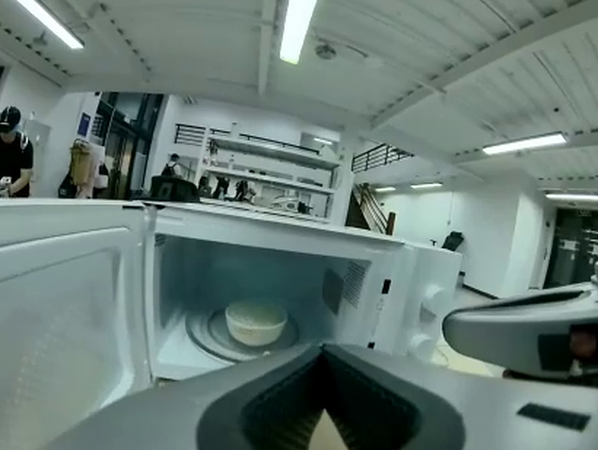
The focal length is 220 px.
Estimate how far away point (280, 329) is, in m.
0.336
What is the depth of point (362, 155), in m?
5.639
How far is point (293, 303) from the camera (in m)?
0.531
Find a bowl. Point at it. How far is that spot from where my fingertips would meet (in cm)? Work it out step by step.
Where the fingertips would meet: pixel (335, 339), depth: about 11.0 cm
Bowl: pixel (257, 323), depth: about 31.8 cm
Ahead = object depth - fingertip depth = 31.8 - 11.0 = 20.8 cm
Right of the fingertips: about -10.4 cm
Down from the fingertips: about 7.8 cm
Straight-line distance = sqrt(ahead^2 + right^2 + down^2) = sqrt(20.8^2 + (-10.4)^2 + 7.8^2) = 24.5 cm
